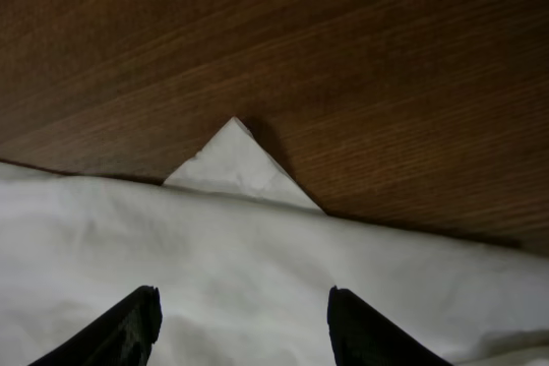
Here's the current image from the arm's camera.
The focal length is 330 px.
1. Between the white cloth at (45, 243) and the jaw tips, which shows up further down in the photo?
the jaw tips
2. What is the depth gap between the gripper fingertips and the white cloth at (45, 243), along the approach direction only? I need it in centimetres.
10.7 centimetres
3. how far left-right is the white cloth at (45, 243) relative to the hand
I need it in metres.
left 0.132 metres
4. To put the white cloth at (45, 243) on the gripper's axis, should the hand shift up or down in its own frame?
down
